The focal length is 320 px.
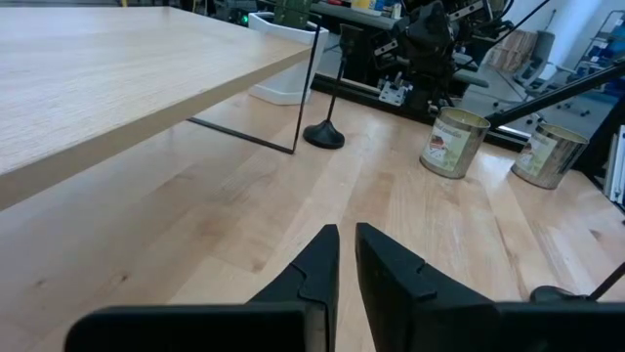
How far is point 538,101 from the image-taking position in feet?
2.04

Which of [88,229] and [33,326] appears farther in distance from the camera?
[88,229]

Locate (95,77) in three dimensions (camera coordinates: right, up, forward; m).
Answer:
(-0.117, 0.054, 0.166)

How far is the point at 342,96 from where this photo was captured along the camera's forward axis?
2.362 ft

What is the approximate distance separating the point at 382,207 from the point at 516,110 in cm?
45.5

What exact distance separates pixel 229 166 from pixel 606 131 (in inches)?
27.83

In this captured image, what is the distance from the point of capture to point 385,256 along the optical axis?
78 millimetres

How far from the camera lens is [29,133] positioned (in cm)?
11.4

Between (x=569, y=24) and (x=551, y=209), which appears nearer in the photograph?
(x=551, y=209)

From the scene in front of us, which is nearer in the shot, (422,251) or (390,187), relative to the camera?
(422,251)

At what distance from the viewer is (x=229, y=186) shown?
14.04 inches

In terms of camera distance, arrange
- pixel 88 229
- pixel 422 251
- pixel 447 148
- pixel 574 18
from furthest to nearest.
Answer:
1. pixel 574 18
2. pixel 447 148
3. pixel 422 251
4. pixel 88 229

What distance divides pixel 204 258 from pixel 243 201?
8.6cm

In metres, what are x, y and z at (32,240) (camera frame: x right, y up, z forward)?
(-0.221, -0.047, 0.245)

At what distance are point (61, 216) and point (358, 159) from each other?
1.176 feet

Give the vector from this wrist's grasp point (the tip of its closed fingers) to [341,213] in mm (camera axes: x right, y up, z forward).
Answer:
(20, -19, 247)

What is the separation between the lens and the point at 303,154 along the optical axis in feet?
1.49

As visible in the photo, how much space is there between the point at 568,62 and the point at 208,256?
5.07 m

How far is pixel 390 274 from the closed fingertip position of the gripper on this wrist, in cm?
4.0

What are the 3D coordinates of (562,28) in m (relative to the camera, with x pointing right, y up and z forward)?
(2.978, 1.816, 3.769)

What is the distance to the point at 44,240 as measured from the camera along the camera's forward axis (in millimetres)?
248

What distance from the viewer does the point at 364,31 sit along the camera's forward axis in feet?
3.27

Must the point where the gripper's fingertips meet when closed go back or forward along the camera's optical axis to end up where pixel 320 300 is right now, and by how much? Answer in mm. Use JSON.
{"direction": "back", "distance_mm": 51}

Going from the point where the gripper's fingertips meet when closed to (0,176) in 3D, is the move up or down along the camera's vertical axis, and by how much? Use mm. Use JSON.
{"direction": "up", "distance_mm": 20}

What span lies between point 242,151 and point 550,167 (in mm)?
496

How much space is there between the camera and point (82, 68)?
0.17m

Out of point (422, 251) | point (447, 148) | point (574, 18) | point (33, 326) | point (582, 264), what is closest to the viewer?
point (33, 326)
